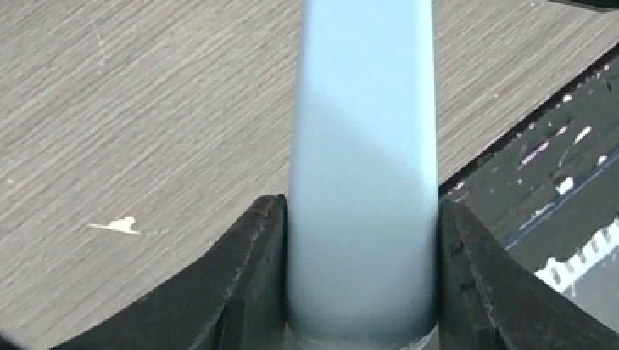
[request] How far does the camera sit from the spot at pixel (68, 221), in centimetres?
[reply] 34
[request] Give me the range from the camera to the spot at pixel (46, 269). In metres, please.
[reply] 0.35
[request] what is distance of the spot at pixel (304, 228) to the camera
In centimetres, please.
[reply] 13
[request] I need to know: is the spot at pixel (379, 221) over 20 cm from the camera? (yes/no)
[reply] No
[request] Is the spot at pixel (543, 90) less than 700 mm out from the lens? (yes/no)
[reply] Yes
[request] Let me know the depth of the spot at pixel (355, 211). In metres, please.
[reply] 0.13
